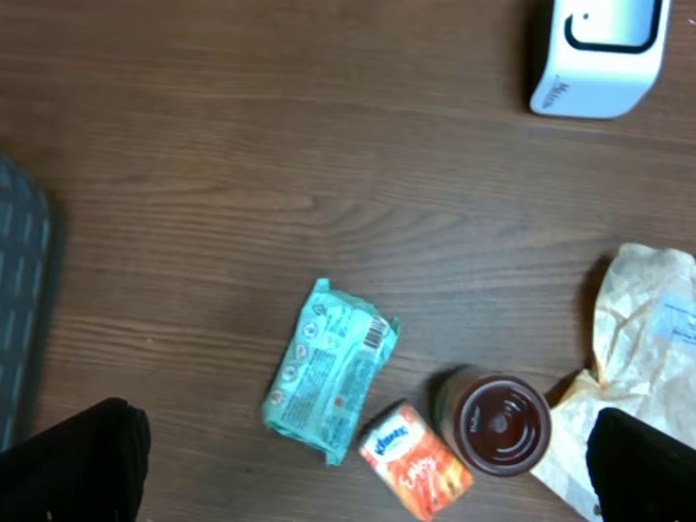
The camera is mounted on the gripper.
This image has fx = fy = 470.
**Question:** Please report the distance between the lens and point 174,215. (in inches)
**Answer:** Around 16.0 in.

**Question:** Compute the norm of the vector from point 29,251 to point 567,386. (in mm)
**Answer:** Around 423 mm.

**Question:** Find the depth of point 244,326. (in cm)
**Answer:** Around 38.9 cm.

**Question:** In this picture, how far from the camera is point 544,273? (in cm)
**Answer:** Around 39.3 cm.

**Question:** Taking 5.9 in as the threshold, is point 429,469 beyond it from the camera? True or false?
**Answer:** True.

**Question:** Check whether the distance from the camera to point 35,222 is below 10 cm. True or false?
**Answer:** False.

